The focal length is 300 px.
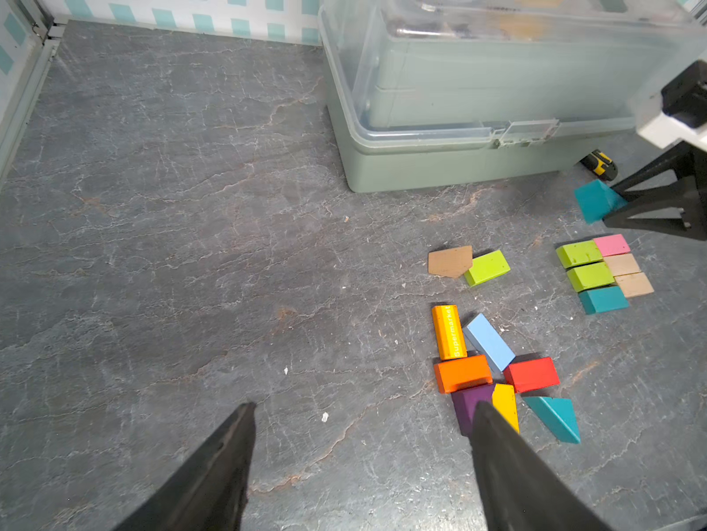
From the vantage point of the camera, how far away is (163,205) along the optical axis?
1.201 ft

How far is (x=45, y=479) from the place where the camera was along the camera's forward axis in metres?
0.261

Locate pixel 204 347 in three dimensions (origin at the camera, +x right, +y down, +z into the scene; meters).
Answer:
(-0.155, 0.079, 0.315)

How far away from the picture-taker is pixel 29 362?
288 millimetres

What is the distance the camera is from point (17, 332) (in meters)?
0.295

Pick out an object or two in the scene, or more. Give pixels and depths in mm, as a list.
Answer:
- prism [598, 200]: 321 mm

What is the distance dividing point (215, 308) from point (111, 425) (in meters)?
0.127

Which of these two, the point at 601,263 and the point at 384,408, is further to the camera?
the point at 601,263

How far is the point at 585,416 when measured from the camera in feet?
1.145

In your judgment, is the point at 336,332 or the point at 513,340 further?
the point at 513,340

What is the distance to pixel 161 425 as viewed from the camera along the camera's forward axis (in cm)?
28.6

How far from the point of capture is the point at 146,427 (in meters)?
0.283

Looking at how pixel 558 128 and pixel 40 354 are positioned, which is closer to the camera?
pixel 40 354

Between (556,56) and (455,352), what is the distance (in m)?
0.309

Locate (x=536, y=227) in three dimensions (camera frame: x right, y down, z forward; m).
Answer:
(0.283, -0.055, 0.448)

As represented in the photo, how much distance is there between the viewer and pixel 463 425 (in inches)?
12.30

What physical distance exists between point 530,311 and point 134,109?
1.956 ft

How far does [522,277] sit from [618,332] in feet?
0.489
